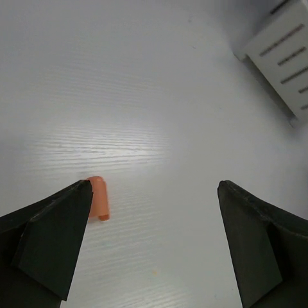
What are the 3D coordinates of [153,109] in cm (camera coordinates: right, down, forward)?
(0.0, -5.7, 32.5)

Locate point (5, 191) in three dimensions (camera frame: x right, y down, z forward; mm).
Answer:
(-130, 33, 222)

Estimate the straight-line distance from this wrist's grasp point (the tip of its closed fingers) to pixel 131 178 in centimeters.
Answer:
13.7

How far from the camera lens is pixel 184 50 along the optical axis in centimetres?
38.2

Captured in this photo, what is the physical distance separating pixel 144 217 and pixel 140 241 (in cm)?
2.5

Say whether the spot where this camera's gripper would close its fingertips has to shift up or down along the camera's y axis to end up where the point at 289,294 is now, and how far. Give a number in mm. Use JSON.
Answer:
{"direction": "down", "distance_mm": 21}

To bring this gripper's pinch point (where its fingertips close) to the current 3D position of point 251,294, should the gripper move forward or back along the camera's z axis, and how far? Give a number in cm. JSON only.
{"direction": "back", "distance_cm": 5.6}

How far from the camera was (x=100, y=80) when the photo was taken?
0.981 ft

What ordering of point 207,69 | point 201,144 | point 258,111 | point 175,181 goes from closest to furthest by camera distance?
point 175,181 → point 201,144 → point 207,69 → point 258,111

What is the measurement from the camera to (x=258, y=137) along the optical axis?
0.412 m

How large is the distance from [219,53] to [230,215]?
0.366m

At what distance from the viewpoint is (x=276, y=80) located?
42.8cm

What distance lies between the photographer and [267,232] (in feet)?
0.252

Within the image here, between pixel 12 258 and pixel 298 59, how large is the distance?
1.481 feet

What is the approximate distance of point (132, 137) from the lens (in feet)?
0.981

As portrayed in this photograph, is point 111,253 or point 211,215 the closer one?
point 111,253

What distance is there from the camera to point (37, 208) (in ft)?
0.332

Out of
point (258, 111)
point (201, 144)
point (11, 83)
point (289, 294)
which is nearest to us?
point (289, 294)

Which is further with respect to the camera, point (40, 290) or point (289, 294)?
point (40, 290)

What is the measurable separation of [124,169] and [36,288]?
19.6cm

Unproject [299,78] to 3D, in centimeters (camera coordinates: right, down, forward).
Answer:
(24.1, -12.6, 40.4)

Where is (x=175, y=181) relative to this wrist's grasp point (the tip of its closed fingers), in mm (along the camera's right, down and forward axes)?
(27, 15, 161)

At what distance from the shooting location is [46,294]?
9.5cm

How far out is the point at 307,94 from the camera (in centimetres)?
41.3

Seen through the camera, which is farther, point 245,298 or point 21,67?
point 21,67

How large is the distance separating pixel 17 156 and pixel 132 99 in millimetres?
145

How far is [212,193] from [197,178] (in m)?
0.030
